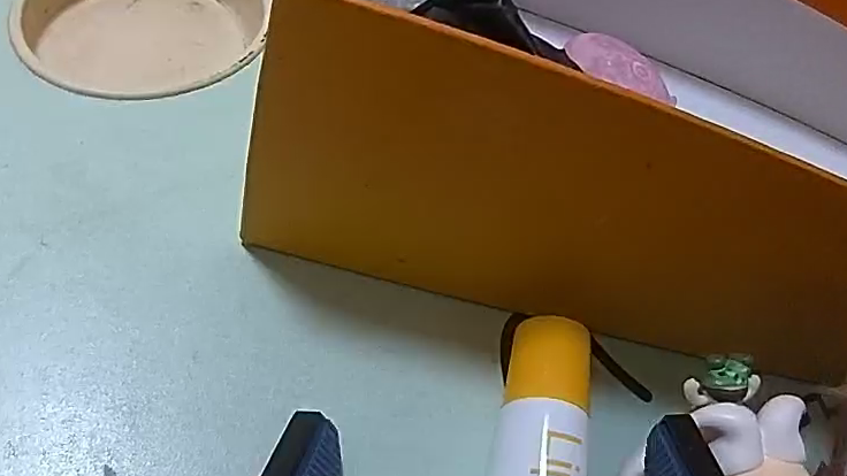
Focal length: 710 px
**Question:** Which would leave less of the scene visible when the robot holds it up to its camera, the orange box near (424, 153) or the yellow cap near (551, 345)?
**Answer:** The orange box.

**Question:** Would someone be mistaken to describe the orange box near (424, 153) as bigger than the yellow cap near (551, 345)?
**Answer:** No.

